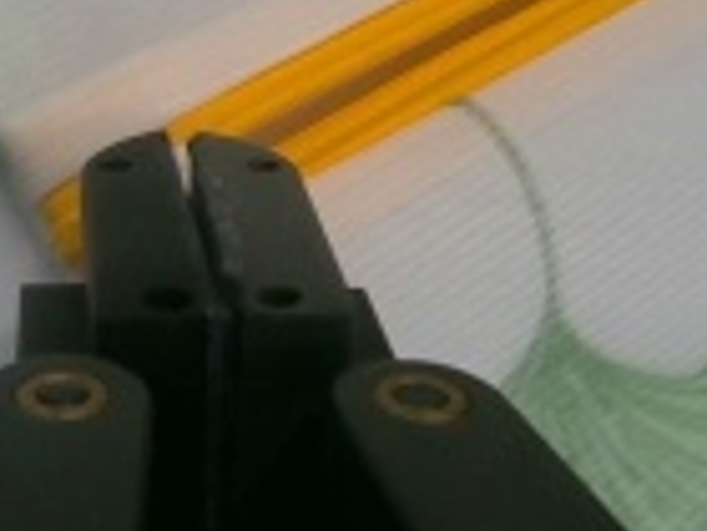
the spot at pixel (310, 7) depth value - 135 mm.
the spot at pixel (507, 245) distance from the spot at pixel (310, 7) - 37 mm.
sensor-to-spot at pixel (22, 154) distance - 115 mm.
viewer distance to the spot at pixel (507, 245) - 136 mm.
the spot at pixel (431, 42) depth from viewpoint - 141 mm.
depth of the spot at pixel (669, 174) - 151 mm.
